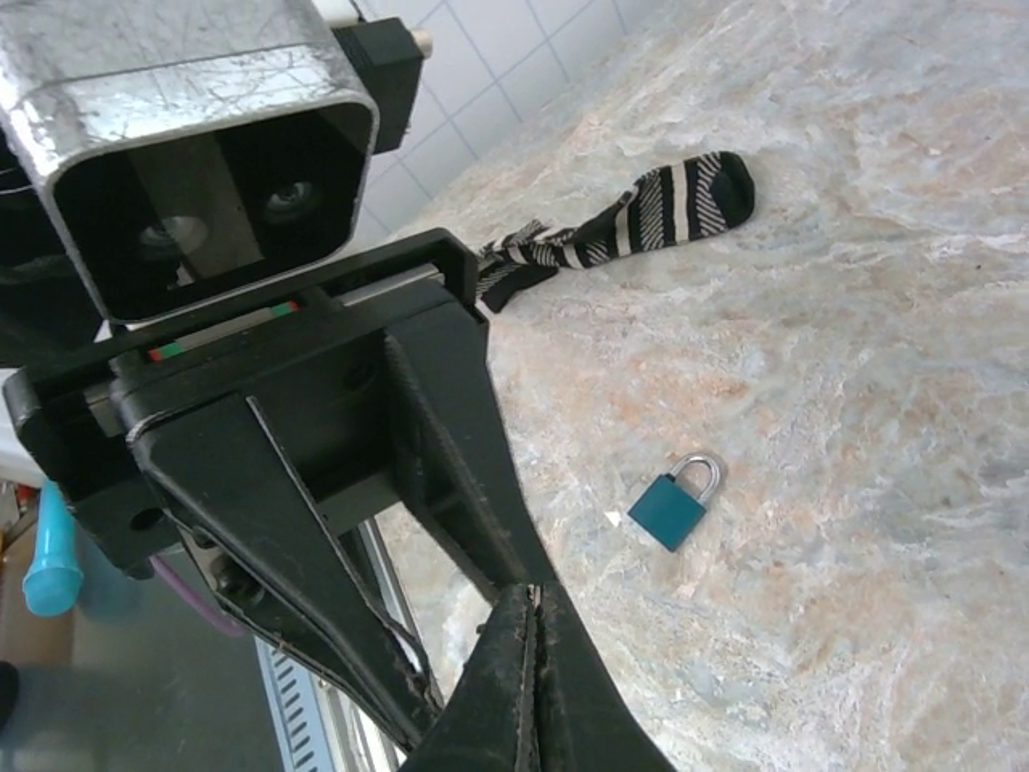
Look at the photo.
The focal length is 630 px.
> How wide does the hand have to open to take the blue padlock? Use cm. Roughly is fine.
4 cm
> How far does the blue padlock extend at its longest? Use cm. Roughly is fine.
6 cm
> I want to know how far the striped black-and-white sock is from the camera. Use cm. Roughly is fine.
50 cm
